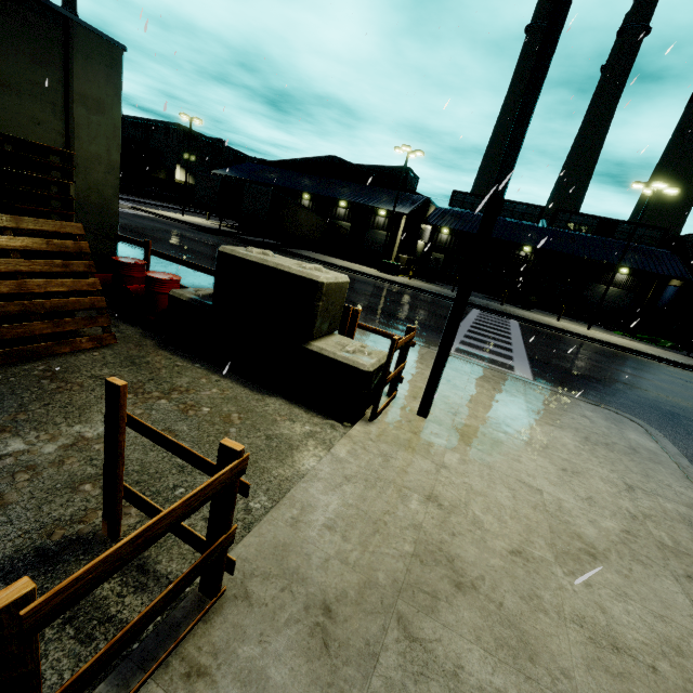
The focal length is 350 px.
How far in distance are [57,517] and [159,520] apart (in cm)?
202

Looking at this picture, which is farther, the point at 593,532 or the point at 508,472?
the point at 508,472

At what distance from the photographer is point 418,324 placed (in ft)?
46.0

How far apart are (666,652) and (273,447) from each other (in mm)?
3899

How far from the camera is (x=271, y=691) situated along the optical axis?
6.37 ft

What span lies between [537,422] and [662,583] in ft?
10.7

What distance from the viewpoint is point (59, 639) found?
6.73ft

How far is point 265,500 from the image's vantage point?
3.41m

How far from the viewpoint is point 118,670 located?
1874mm

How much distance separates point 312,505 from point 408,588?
107cm

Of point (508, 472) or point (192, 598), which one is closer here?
point (192, 598)

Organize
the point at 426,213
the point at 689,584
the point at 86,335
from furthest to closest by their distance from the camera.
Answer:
the point at 426,213
the point at 86,335
the point at 689,584

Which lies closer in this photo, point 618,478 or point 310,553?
point 310,553

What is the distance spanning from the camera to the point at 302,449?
431cm

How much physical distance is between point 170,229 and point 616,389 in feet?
93.0

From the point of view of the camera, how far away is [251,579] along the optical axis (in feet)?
8.21

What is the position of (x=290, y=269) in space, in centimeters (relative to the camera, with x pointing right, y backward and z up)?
(-81, -505, 113)

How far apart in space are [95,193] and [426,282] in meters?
29.5

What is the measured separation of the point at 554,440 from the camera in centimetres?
596

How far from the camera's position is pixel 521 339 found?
53.5 ft

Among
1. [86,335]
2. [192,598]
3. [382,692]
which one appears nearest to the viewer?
[382,692]

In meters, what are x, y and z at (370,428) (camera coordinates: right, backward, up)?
(0.34, -4.90, -1.16)

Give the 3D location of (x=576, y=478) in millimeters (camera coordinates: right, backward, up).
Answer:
(3276, -4934, -1873)
